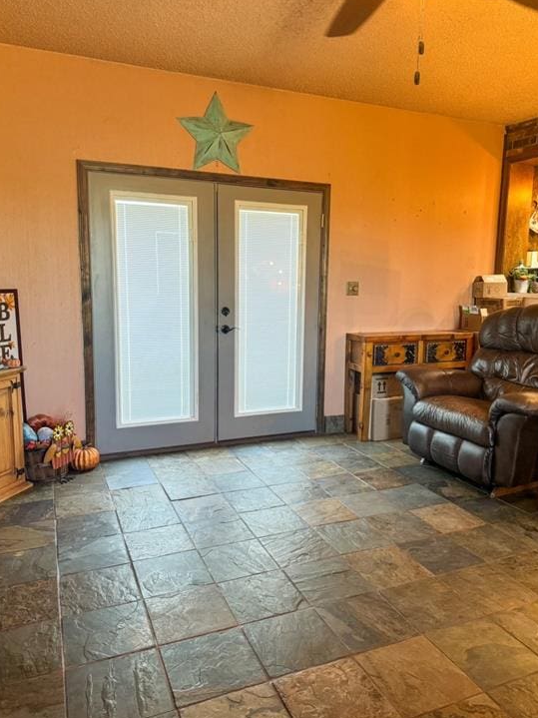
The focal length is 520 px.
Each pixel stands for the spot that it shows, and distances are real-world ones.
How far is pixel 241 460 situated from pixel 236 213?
1.86m

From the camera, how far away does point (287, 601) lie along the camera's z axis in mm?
2162

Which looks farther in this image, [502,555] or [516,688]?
[502,555]

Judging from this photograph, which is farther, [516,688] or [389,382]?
[389,382]

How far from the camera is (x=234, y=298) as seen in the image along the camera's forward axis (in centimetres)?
407

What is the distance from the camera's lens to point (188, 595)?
7.23 feet

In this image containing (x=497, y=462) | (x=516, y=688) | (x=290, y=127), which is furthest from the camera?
(x=290, y=127)

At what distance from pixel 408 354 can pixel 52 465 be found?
2.90 meters

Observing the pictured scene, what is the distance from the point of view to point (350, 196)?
14.3ft

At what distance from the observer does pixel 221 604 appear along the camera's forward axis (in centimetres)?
215

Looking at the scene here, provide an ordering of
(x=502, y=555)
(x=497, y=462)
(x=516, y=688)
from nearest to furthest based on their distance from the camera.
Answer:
(x=516, y=688), (x=502, y=555), (x=497, y=462)

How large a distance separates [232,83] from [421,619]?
364cm

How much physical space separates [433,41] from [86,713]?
3702 millimetres

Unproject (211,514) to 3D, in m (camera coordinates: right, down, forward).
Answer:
(-0.33, 0.88, 2.98)

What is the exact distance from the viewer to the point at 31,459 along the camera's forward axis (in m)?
3.41

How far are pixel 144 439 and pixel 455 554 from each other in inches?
92.3

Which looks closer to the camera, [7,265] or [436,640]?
[436,640]

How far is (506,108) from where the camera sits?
4345mm

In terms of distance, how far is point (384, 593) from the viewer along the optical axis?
2224 millimetres

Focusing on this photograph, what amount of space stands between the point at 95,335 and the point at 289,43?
2.28 m

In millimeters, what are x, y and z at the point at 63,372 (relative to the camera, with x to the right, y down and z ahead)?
(-1440, 98, 3690)

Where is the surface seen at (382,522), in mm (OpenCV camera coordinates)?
(630, 907, 2894)

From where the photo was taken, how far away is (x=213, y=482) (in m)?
3.46
